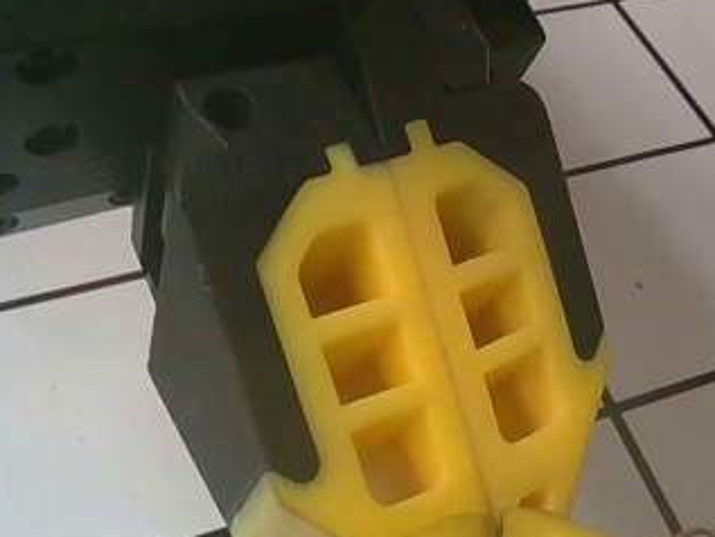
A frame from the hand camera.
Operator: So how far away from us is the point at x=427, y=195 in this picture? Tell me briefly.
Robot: Roughly 11.3 centimetres.
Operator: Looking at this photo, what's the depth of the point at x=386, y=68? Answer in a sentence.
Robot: Its depth is about 11.5 centimetres.
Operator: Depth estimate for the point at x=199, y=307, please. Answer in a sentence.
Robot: That's 10.8 centimetres.
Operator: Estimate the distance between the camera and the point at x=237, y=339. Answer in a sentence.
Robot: I'd estimate 10.3 centimetres.
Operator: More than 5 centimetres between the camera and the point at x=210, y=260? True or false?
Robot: True.
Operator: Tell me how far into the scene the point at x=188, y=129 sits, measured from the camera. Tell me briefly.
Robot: About 11.0 centimetres.
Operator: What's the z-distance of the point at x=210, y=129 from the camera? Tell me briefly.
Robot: Somewhere near 10.8 centimetres.
